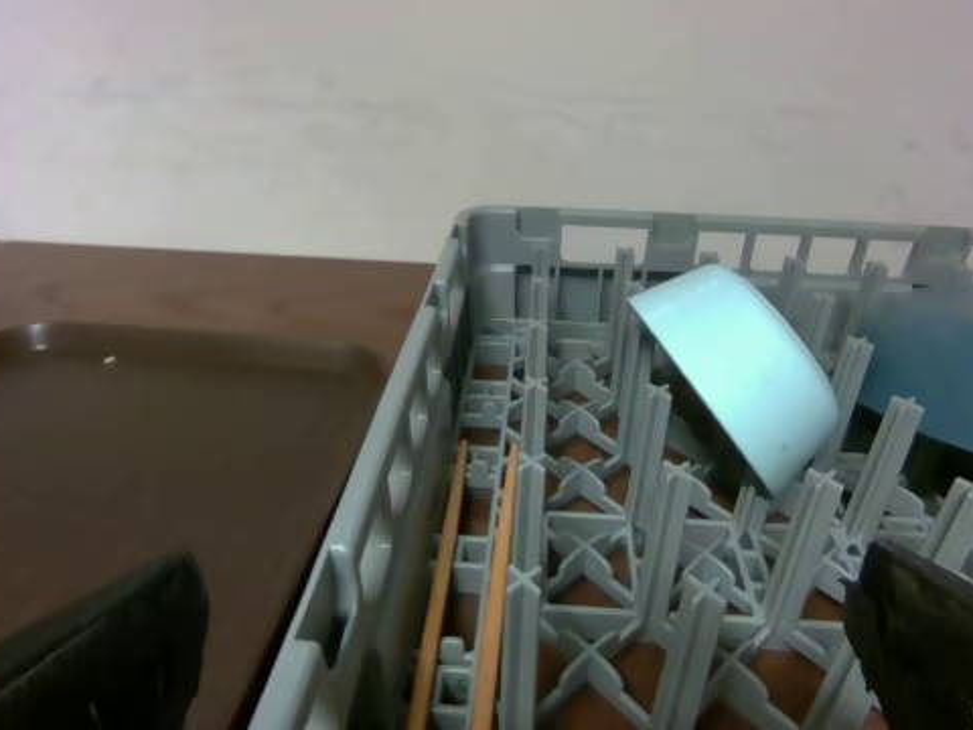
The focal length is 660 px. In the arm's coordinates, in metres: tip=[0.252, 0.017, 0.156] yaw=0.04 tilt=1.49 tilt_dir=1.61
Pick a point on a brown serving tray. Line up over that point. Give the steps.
Brown serving tray: at (57, 447)
Spot straight below the gripper: below the picture
Gap right in the picture ~ -0.263 m
Gap up in the picture ~ 0.236 m
Picture right, in the arm's axes = (cos(yaw), sin(yaw)) = (cos(0.04), sin(0.04)) = (0.999, 0.040)
Picture up, in the arm's axes = (-sin(yaw), cos(yaw)) = (-0.040, 0.999)
Move = gap right * picture right + gap up * picture up = -0.263 * (0.999, 0.040) + 0.236 * (-0.040, 0.999) = (-0.272, 0.225) m
New position = tip + move = (0.252, 0.017) + (-0.272, 0.225) = (-0.020, 0.242) m
Distance to move = sqrt((-0.272)**2 + 0.225**2) = 0.353 m
Lined up before the move (within 0.02 m)? 0.353 >= 0.02, so no
